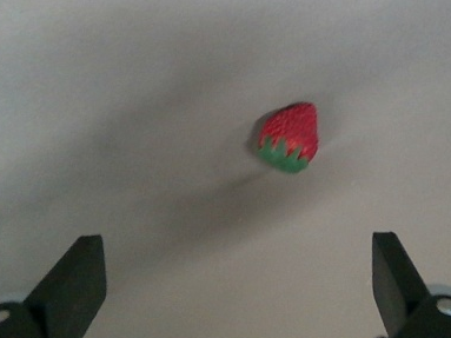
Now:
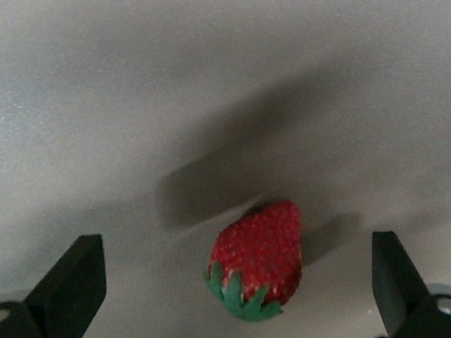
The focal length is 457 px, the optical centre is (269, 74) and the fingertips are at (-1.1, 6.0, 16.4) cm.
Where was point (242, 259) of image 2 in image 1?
[285, 132]
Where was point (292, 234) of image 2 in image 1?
[314, 121]
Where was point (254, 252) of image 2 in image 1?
[292, 128]
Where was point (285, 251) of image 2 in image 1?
[310, 129]
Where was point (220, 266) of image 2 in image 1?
[271, 137]
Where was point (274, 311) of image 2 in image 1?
[304, 164]
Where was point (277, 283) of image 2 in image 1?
[307, 146]
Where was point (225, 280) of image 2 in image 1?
[274, 145]
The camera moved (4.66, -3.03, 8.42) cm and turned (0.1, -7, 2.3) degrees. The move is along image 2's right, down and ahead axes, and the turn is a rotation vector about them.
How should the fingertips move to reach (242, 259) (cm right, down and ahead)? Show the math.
In image 1: (285, 132)
Lens distortion: small
Without the rotation = (285, 132) rotated by (-0.1, 7, -2.3) degrees = (344, 132)
Disparity in y = 132 - 259 = -127 px
Pixels from centre = 132 - 74 = 58 px
Depth = (focal length × move down - pixels from centre × move ahead) / disparity = (457 × (-3.03) - 58 × 8.42) / (-127) = (-1384.71 - 488.36) / (-127) = -1873.07 / (-127) = 14.7 cm
Right of the camera = (x - centre x) × depth / focal length = (242 - 269) × 14.7 / 457 = -0.9 cm
Down from the camera = (y - centre y) × depth / focal length = (259 - 74) × 14.7 / 457 = 6.0 cm
From the fingertips = (right, down, depth) - fingertips = (-0.9, 6.0, 14.7) - (-1.1, 6.0, 16.4) = (0.2, 0.0, -1.7) cm
If I closed now, would that point be between the fingertips? yes
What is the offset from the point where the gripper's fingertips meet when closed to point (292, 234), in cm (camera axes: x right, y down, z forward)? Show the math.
In image 1: (314, 121)
Lens distortion: small
Without the rotation = (314, 121) rotated by (-0.1, 7, -2.3) degrees = (373, 120)
Disparity in y = 120 - 234 = -114 px
Pixels from centre = 120 - 74 = 46 px
Depth = (focal length × move down - pixels from centre × move ahead) / disparity = (457 × (-3.03) - 46 × 8.42) / (-114) = (-1384.71 - 387.32) / (-114) = -1772.03 / (-114) = 15.5 cm
Right of the camera = (x - centre x) × depth / focal length = (292 - 269) × 15.5 / 457 = 0.8 cm
Down from the camera = (y - centre y) × depth / focal length = (234 - 74) × 15.5 / 457 = 5.4 cm
From the fingertips = (right, down, depth) - fingertips = (0.8, 5.4, 15.5) - (-1.1, 6.0, 16.4) = (1.9, -0.6, -0.9) cm
If I closed now, would that point be between the fingertips? yes
